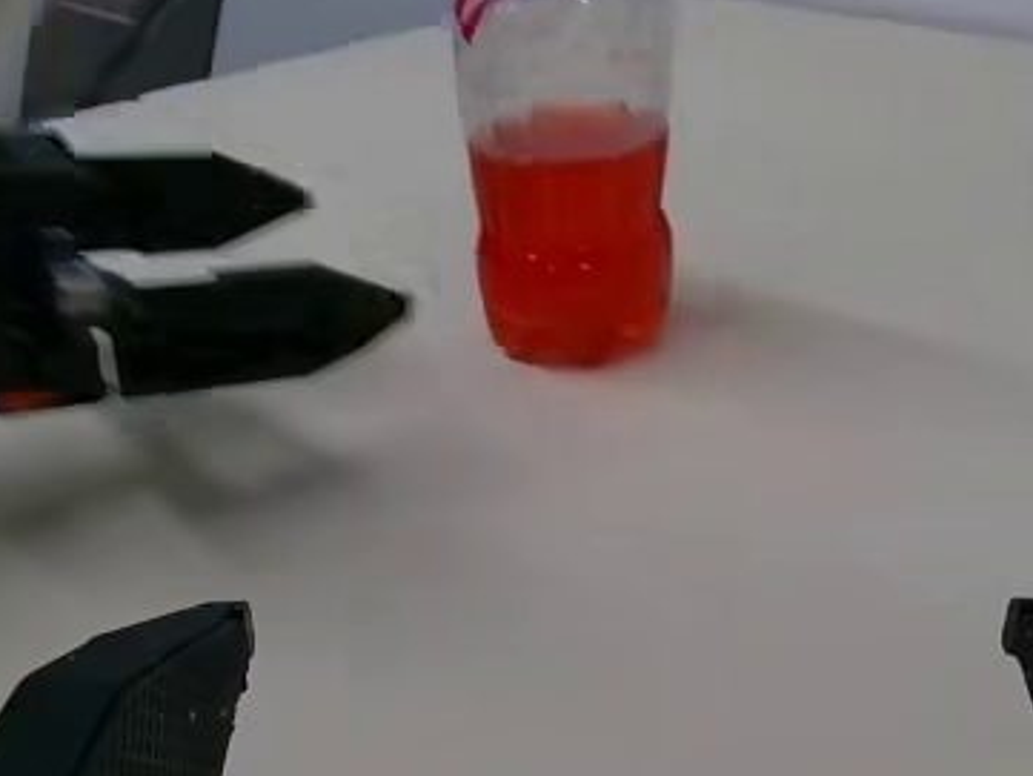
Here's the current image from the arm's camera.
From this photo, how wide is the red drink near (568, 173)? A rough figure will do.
6 centimetres
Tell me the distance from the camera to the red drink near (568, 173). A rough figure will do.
31 centimetres
